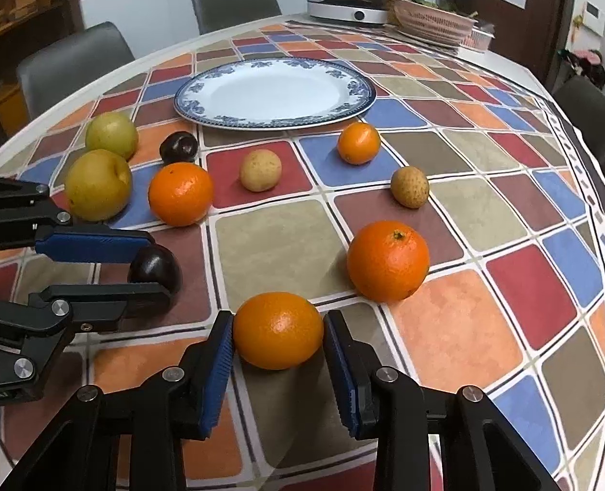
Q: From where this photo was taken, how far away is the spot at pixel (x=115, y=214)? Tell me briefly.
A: I'd estimate 17.5 centimeters.
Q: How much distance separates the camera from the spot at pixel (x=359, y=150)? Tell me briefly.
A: The spot at pixel (x=359, y=150) sits about 19.8 centimeters away.
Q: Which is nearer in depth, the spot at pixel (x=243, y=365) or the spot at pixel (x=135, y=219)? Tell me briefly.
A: The spot at pixel (x=243, y=365), by the look of it.
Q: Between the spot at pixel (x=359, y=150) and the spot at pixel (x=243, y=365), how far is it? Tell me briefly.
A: The distance is about 15.6 centimeters.
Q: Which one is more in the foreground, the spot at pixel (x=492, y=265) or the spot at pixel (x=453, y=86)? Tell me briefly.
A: The spot at pixel (x=492, y=265) is in front.
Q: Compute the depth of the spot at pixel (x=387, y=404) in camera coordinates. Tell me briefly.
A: Approximately 6.9 centimeters.
